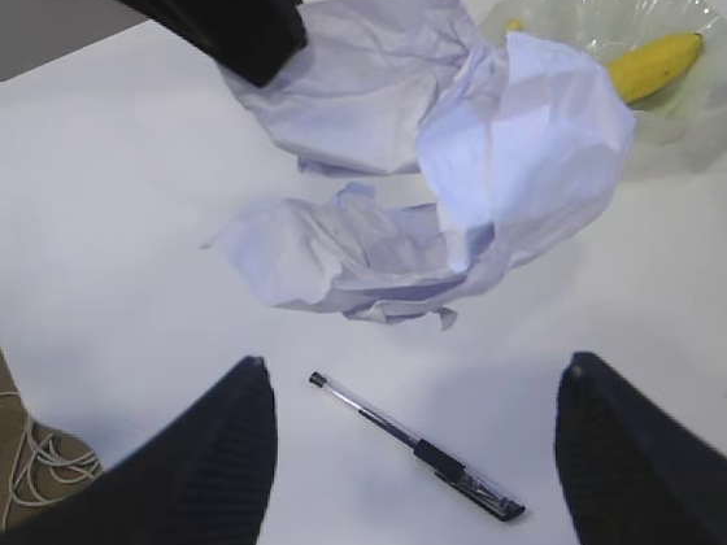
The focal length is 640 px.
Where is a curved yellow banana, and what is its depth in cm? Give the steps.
Location: (641, 72)
Endpoints: (649, 43), (668, 82)
Size in the image = √((668 - 649)² + (82 - 43)²) = 43 px
Actual size ≈ 3.7 cm
Depth = focal length × actual size / size in the image = 640 × 3.7 / 43 = 55.1 cm
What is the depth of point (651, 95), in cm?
56.8
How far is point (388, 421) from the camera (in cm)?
39.2
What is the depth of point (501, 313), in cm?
43.8
